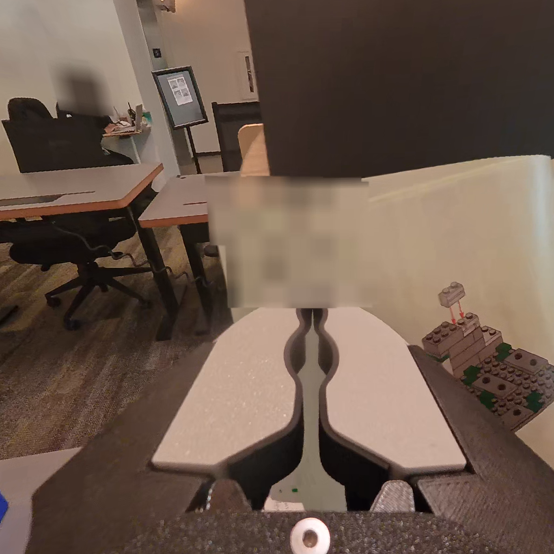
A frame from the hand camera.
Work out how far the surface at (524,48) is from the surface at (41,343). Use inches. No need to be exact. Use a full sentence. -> The surface at (524,48) and the surface at (41,343) are 90 in apart.
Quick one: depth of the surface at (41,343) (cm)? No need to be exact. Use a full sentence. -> The surface at (41,343) lies at roughly 191 cm from the camera.
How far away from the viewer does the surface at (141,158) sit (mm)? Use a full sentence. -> In this image, the depth of the surface at (141,158) is roughly 4142 mm.
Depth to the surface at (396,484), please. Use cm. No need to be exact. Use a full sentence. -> From the viewpoint of this photo, the surface at (396,484) is 5 cm away.
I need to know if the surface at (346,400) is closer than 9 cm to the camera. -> yes
